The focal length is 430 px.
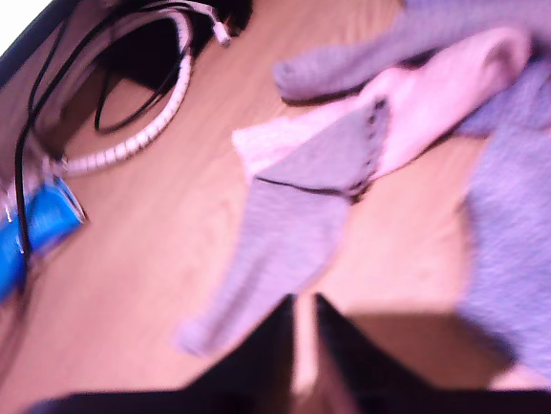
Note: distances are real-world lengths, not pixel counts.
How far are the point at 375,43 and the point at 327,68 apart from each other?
0.042 meters

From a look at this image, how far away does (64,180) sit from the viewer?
0.465m

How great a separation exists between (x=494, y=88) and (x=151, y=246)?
0.289 m

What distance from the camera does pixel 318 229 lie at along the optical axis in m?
0.303

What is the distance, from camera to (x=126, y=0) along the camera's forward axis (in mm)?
500

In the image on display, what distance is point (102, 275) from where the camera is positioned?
1.283ft

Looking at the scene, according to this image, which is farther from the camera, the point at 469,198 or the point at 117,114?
the point at 117,114

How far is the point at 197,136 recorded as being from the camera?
411 mm

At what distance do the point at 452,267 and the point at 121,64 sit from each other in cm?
43.5

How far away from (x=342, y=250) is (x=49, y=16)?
29.7cm

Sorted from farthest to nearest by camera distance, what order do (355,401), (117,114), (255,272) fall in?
(117,114)
(255,272)
(355,401)

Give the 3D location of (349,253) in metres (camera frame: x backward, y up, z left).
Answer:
(-0.289, -0.032, -0.050)

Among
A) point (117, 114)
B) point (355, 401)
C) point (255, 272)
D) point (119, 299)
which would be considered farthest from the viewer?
point (117, 114)

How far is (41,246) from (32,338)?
84mm

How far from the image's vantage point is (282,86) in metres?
0.369

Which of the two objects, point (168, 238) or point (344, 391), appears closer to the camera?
point (344, 391)

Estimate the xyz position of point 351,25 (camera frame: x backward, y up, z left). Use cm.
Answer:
(-37.9, 15.8, -6.7)

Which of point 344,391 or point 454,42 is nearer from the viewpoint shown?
point 344,391

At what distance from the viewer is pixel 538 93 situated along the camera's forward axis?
0.265m

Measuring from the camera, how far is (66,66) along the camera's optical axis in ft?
1.580

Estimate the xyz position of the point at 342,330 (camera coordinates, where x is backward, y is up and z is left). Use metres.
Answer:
(-0.105, -0.030, -0.016)

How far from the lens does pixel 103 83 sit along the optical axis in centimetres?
51.8

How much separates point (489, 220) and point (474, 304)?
5.2cm
